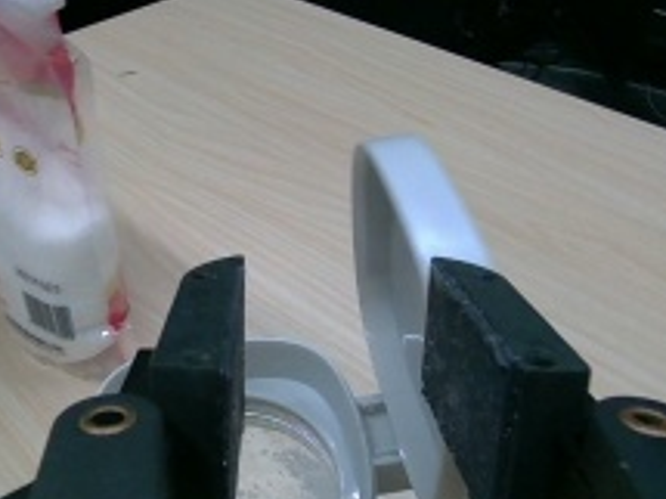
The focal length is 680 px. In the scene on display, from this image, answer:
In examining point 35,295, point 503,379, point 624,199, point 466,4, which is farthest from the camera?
point 466,4

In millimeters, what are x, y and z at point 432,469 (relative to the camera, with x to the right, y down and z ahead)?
(23, 51, 156)

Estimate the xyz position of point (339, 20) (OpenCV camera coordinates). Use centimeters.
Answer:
(0.4, -21.6, 64.3)

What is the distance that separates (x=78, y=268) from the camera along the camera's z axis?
0.262m

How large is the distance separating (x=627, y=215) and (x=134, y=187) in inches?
12.14

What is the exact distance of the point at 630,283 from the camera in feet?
1.244

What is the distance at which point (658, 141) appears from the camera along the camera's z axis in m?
0.494

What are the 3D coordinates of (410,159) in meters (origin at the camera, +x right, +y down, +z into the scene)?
(0.016, -0.019, 0.142)

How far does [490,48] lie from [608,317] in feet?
5.225

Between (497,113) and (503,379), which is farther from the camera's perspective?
(497,113)

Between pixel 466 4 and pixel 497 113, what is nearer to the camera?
pixel 497 113

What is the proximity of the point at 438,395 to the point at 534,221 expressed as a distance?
33.8cm

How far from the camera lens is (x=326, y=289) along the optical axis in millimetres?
367

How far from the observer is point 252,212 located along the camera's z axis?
16.34 inches

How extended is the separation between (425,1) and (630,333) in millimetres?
1389

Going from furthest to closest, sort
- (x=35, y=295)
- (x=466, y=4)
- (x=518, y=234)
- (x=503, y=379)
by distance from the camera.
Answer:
(x=466, y=4) > (x=518, y=234) > (x=35, y=295) > (x=503, y=379)

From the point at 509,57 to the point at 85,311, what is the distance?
6.020 ft

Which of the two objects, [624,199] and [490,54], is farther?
[490,54]

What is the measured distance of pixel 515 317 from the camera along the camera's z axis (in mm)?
87

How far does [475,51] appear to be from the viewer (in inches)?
68.52

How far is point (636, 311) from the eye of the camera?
0.363 metres

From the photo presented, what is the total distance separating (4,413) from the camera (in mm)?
295

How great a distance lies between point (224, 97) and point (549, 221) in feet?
0.854
